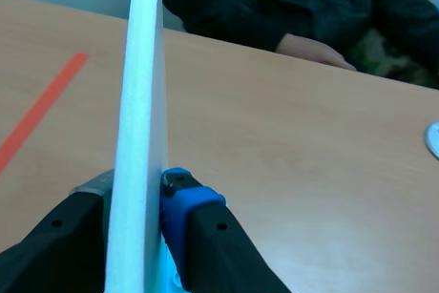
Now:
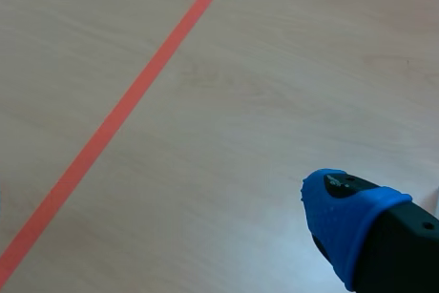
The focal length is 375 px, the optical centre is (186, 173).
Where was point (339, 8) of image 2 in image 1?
[202, 90]
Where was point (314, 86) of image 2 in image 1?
hidden
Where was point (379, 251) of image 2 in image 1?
on the gripper
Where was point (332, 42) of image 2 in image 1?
[195, 129]
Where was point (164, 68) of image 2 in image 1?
[3, 172]
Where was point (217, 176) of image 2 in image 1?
out of view
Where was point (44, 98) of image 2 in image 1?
out of view
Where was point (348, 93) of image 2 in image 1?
[212, 187]
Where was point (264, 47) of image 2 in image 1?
hidden
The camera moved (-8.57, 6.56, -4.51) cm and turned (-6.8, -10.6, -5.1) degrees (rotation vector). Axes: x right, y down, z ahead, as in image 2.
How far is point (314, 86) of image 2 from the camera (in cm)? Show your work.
Match in image 1: hidden, so can't triangulate
Depth ≈ 42.7 cm
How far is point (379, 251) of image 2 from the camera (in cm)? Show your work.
Match in image 1: it moves with the camera, so can't triangulate
Depth ≈ 8.5 cm
